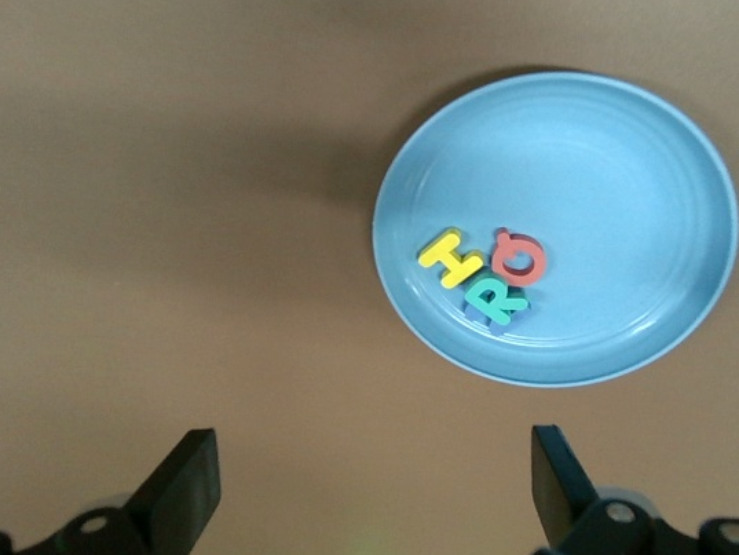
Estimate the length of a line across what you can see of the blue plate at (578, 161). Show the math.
Real size ≈ 19.5 cm
Edge pixels: (373, 229), (738, 229)
Size in pixels = 738 − 373 = 365 px
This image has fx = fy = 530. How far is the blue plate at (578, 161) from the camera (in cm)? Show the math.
Distance = focal length × real size / size in pixels = 530 × 19.5 / 365 = 28.3 cm
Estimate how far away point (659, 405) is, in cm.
36.4
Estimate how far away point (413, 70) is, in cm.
28.8
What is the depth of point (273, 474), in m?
0.470
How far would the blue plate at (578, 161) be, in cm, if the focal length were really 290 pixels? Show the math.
Distance = focal length × real size / size in pixels = 290 × 19.5 / 365 = 15.5 cm
